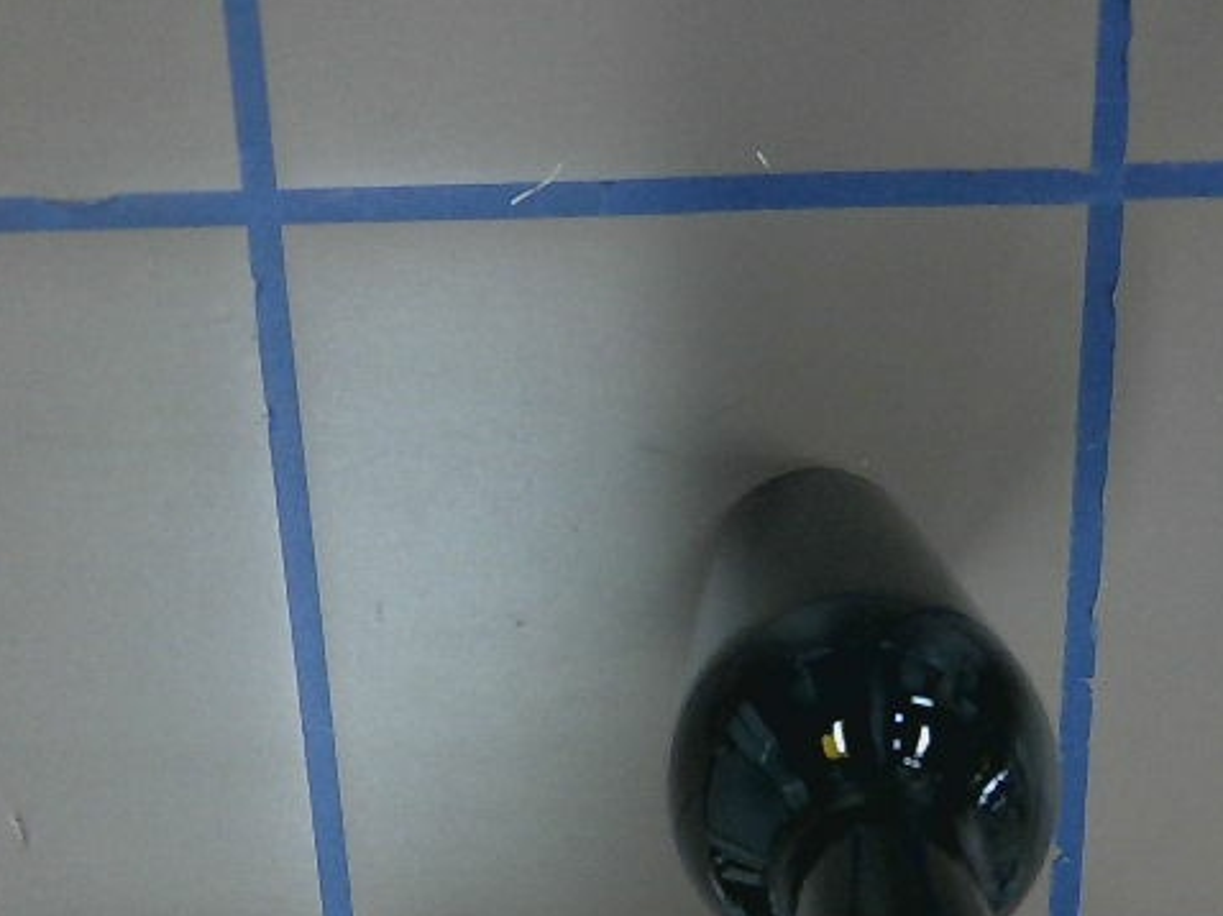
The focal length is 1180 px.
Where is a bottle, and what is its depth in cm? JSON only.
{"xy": [860, 756], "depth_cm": 19.3}
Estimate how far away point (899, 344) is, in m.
0.346
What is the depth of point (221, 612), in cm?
37.0
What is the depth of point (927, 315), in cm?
34.4
